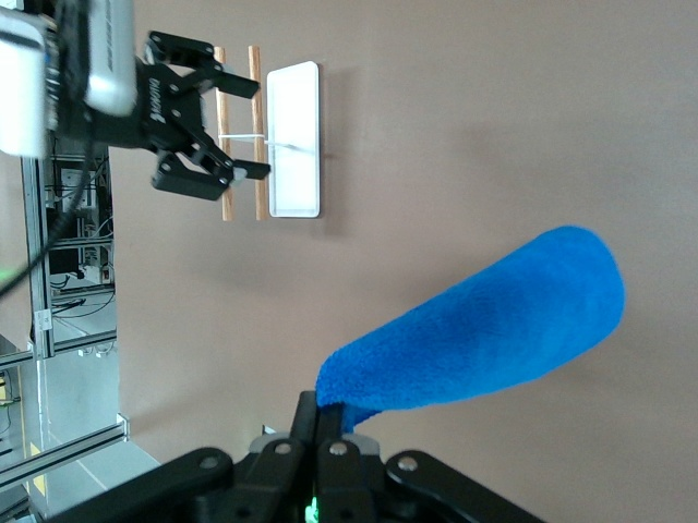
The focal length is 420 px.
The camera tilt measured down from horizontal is 53 deg.
